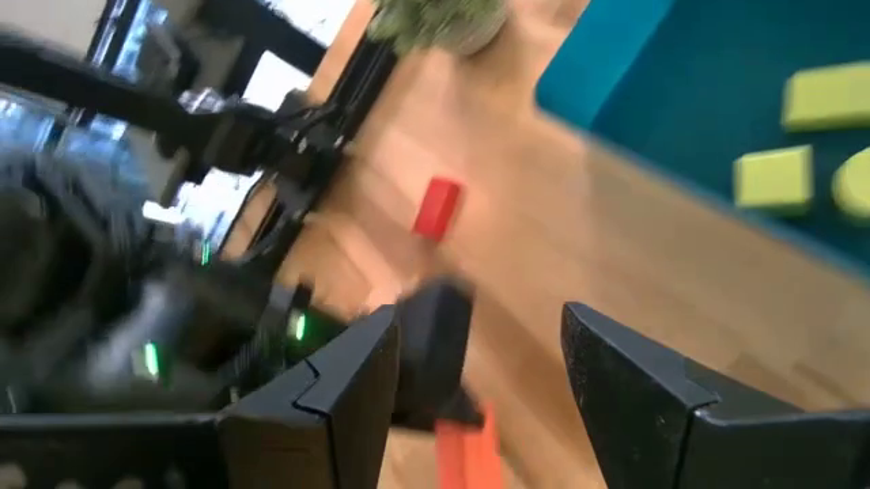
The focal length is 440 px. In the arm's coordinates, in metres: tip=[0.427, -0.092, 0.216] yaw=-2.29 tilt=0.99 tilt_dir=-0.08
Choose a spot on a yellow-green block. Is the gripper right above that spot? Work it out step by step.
Yellow-green block: pixel (825, 103)
Spot straight below the gripper: (707, 377)
Error right in the image: about 0.089 m
Error up in the image: about 0.138 m
Image right, in the arm's axes = (cos(yaw), sin(yaw)) = (cos(-2.29), sin(-2.29)) = (-0.659, -0.752)
Image up, in the arm's axes = (-sin(yaw), cos(yaw)) = (0.752, -0.659)
Move = error right * image right + error up * image up = 0.089 * (-0.659, -0.752) + 0.138 * (0.752, -0.659) = (0.045, -0.158) m
Target = tip + move = (0.427, -0.092) + (0.045, -0.158) = (0.472, -0.250) m
Length of the move = sqrt(0.045^2 + (-0.158)^2) = 0.164 m
Lined up (within 0.02 m)? 0.164 >= 0.02, so no
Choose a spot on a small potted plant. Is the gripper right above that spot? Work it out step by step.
Small potted plant: pixel (451, 25)
Spot straight below the gripper: (707, 377)
Error right in the image: about -0.120 m
Error up in the image: about 0.292 m
Image right, in the arm's axes = (cos(yaw), sin(yaw)) = (cos(-2.29), sin(-2.29)) = (-0.659, -0.752)
Image up, in the arm's axes = (-sin(yaw), cos(yaw)) = (0.752, -0.659)
Move = error right * image right + error up * image up = -0.120 * (-0.659, -0.752) + 0.292 * (0.752, -0.659) = (0.299, -0.102) m
Target = tip + move = (0.427, -0.092) + (0.299, -0.102) = (0.726, -0.194) m
Length of the move = sqrt(0.299^2 + (-0.102)^2) = 0.316 m
Lined up (within 0.02 m)? 0.316 >= 0.02, so no
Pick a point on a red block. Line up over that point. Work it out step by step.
Red block: pixel (442, 192)
Spot straight below the gripper: (707, 377)
Error right in the image: about -0.185 m
Error up in the image: about 0.177 m
Image right, in the arm's axes = (cos(yaw), sin(yaw)) = (cos(-2.29), sin(-2.29)) = (-0.659, -0.752)
Image up, in the arm's axes = (-sin(yaw), cos(yaw)) = (0.752, -0.659)
Move = error right * image right + error up * image up = -0.185 * (-0.659, -0.752) + 0.177 * (0.752, -0.659) = (0.255, 0.022) m
Target = tip + move = (0.427, -0.092) + (0.255, 0.022) = (0.682, -0.070) m
Length of the move = sqrt(0.255^2 + 0.022^2) = 0.256 m
Lined up to begin with (within 0.02 m)? 0.256 >= 0.02, so no
